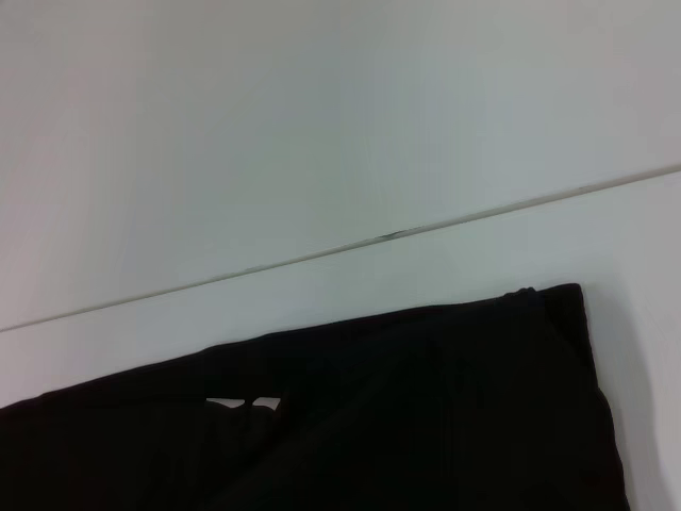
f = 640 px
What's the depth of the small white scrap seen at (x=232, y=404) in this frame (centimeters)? Its depth is about 41.4cm.
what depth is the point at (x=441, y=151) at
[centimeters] The camera is 41.8cm from the point at (x=441, y=151).
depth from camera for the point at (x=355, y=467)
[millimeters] Maybe 343mm.
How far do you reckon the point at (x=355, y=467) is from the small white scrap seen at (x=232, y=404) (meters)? They're about 0.107m apart.
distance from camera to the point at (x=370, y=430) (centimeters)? Estimated at 34.5cm.
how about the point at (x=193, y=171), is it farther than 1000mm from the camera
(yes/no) no
